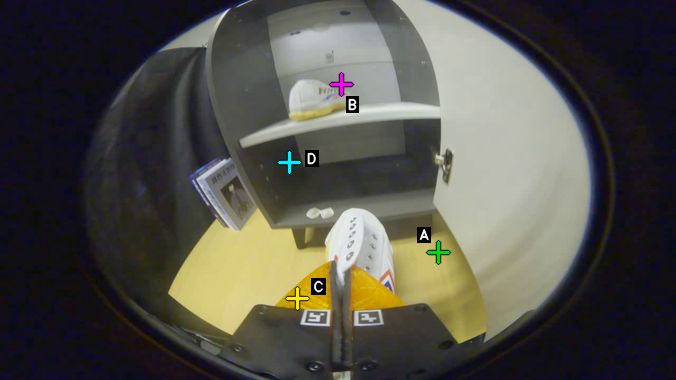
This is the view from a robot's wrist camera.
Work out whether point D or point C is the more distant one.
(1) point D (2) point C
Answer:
(1)
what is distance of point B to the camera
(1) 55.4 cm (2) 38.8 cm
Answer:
(2)
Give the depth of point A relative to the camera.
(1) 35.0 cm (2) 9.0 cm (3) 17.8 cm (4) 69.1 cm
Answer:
(1)
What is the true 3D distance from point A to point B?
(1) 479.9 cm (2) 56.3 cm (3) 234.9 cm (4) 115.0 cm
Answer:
(2)
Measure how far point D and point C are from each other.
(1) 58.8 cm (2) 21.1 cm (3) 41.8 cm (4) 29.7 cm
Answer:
(3)
